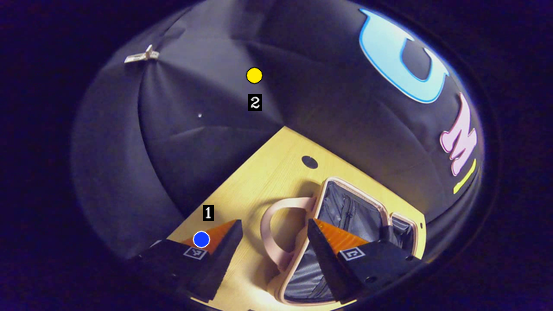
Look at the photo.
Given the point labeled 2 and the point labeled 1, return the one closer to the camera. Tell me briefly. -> The point labeled 1 is in front.
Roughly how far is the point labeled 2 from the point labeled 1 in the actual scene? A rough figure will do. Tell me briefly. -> Close to 43 centimeters.
